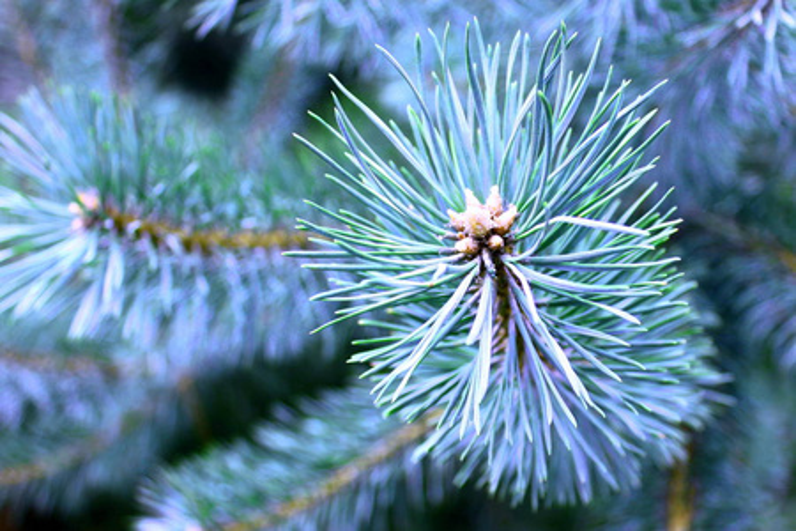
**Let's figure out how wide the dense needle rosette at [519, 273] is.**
approximately 12.5 cm

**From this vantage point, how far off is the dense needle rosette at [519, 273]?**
approximately 22.4 cm

